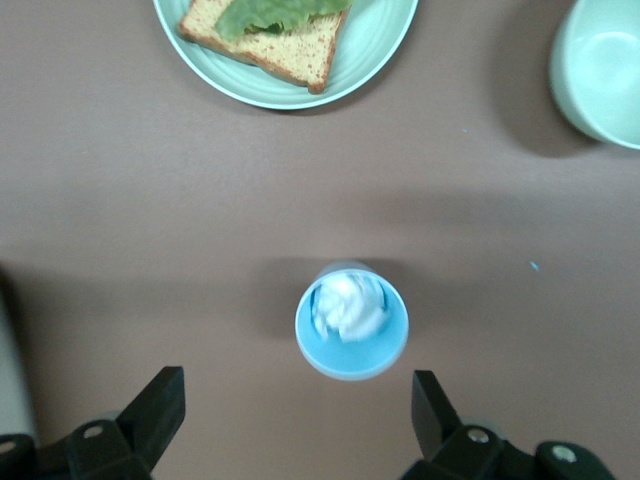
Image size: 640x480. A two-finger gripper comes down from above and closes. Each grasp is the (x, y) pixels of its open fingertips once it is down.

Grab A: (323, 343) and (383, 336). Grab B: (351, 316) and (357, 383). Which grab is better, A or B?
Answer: B

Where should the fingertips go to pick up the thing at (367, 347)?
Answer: [[295, 319], [404, 300]]

